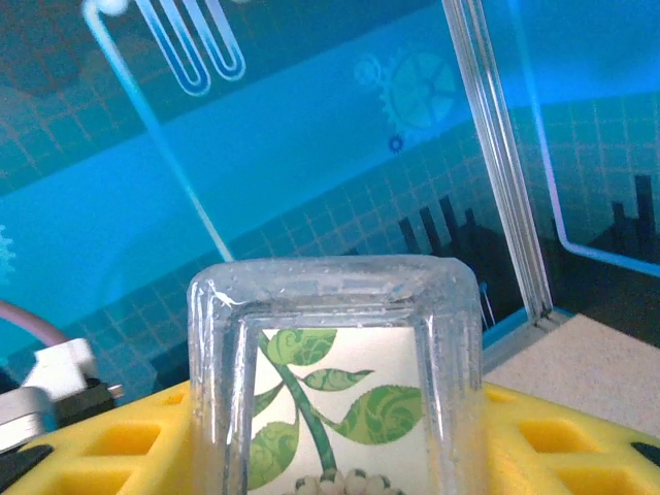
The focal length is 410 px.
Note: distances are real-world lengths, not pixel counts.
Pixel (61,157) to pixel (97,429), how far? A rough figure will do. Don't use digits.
Five hundred seventy-five millimetres
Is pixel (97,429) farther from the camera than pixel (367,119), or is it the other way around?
Pixel (367,119)
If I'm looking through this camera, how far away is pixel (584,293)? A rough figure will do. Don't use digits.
Seven hundred twenty-one millimetres
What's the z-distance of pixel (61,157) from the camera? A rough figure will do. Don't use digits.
Five hundred twenty-six millimetres
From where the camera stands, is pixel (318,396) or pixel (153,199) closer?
Pixel (318,396)
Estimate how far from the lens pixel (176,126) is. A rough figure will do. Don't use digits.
Five hundred fifty-eight millimetres
